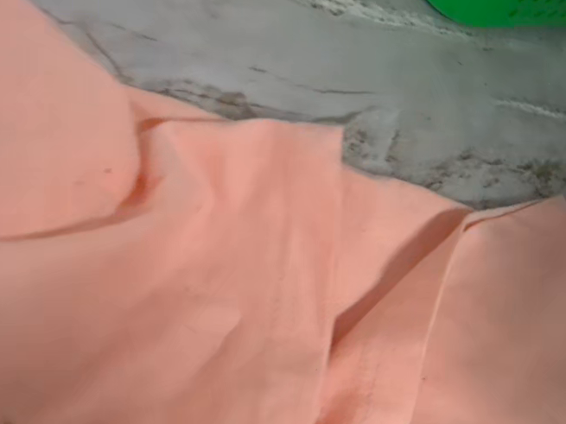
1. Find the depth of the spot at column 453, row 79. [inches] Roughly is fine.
12 in
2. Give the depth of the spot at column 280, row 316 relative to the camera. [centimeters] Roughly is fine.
22 cm
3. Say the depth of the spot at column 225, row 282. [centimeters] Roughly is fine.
22 cm
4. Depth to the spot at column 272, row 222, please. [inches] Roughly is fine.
9 in
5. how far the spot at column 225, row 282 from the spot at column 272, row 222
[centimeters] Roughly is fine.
3 cm
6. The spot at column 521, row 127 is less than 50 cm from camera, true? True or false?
True
